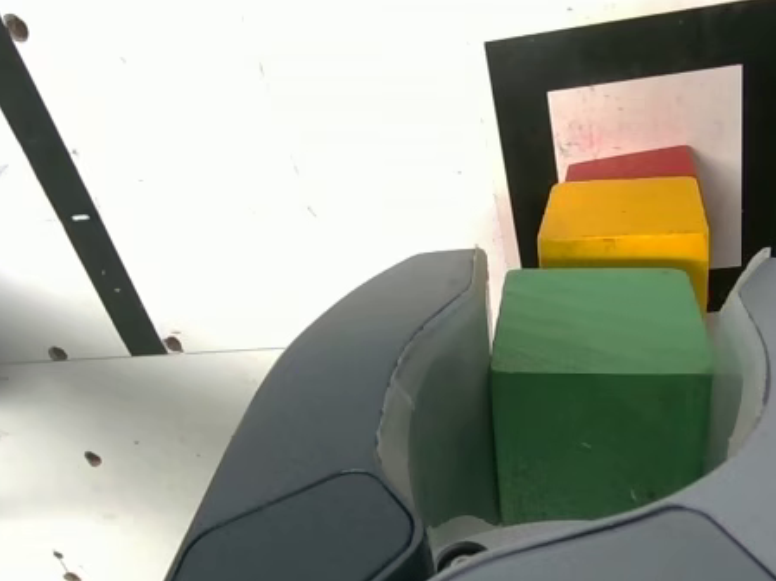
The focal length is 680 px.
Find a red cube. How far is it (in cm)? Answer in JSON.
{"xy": [631, 165], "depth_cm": 22.4}
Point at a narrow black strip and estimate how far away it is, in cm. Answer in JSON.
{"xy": [50, 173], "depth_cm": 27.0}
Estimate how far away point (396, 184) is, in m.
0.248
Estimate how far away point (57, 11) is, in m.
0.235
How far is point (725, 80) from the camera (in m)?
0.212
